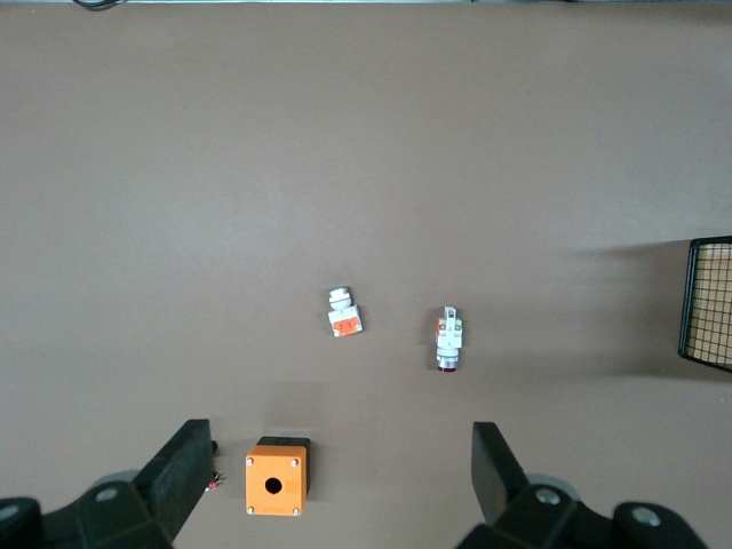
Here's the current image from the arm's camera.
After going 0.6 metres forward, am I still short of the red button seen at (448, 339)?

No

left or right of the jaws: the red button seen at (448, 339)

Right

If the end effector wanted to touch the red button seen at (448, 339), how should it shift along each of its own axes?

Right by 0.110 metres / down by 0.048 metres / forward by 0.394 metres

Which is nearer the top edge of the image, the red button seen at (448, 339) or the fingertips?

The red button seen at (448, 339)

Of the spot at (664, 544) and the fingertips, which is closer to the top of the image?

The fingertips

